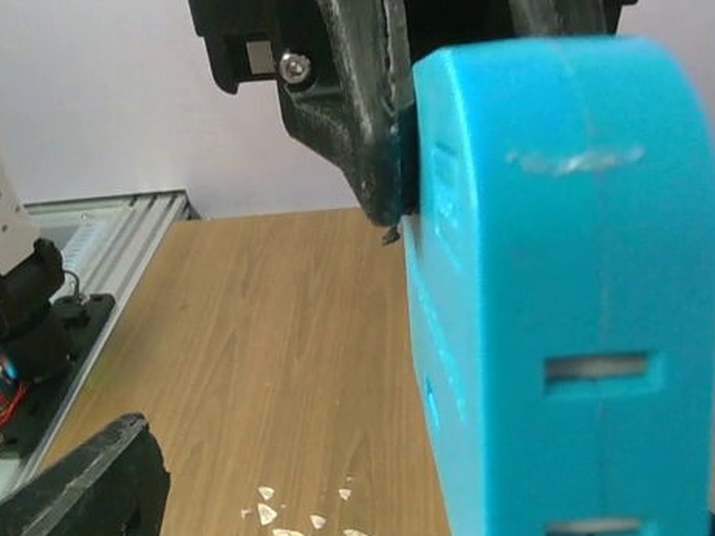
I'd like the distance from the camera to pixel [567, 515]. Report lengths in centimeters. 4.8
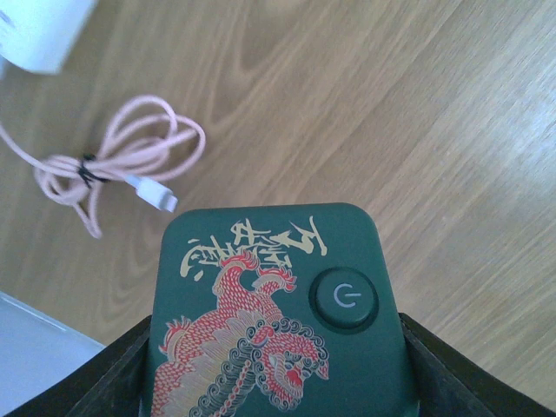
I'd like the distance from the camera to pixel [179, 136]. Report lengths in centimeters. 15.8
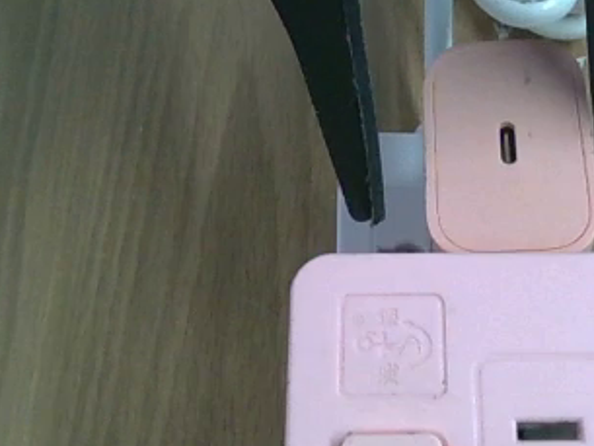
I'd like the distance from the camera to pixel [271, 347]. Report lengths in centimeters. 18.8
